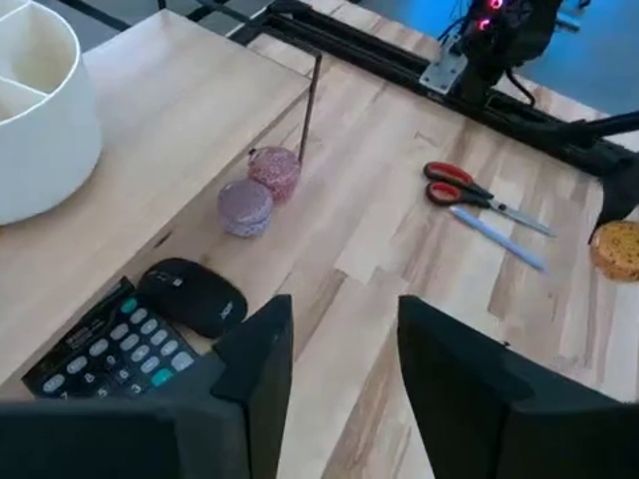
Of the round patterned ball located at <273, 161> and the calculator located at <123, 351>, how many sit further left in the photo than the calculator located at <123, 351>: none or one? None
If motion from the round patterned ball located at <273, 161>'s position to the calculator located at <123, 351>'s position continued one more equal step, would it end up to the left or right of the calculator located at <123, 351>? Left
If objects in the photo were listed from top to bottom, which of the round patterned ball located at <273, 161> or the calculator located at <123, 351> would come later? The calculator
